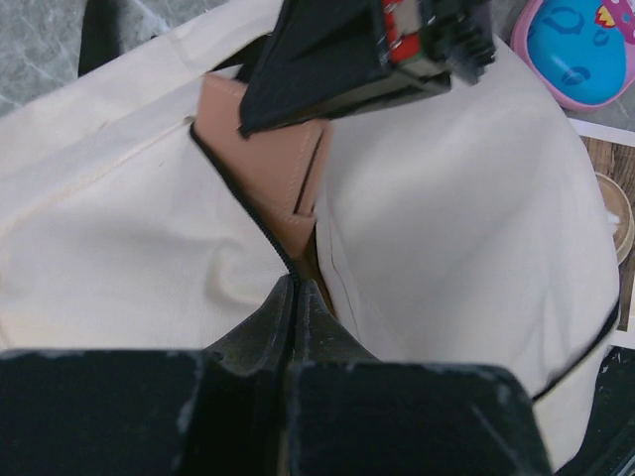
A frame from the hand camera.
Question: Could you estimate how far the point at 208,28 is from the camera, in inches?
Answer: 10.1 in

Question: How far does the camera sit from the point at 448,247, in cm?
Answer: 24.7 cm

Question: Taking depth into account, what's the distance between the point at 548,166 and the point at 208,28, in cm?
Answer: 23.4 cm

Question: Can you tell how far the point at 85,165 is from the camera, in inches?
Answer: 9.3 in

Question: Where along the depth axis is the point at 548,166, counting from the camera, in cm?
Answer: 23.4 cm

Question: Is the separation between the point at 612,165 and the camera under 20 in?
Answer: yes

